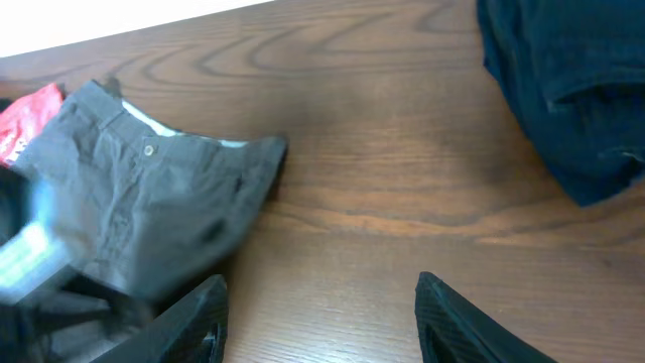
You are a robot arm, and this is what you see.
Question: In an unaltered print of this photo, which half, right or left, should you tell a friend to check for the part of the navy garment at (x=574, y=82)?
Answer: right

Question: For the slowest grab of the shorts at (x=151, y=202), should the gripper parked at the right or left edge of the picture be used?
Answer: right

